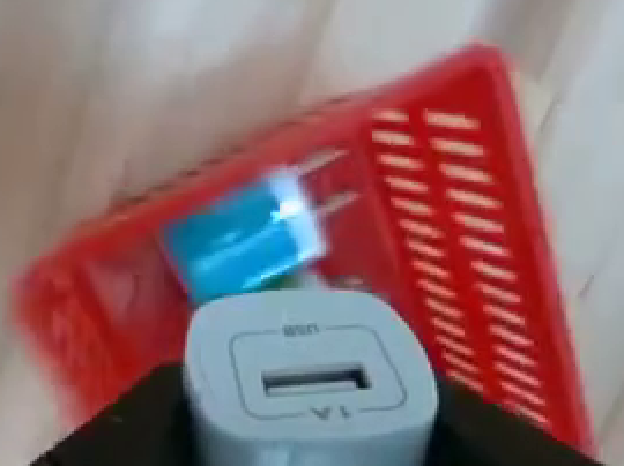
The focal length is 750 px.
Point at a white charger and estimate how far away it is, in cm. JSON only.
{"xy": [308, 377], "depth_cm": 9.2}
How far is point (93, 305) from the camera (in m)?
0.194
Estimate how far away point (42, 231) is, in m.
0.195
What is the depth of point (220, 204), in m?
0.174
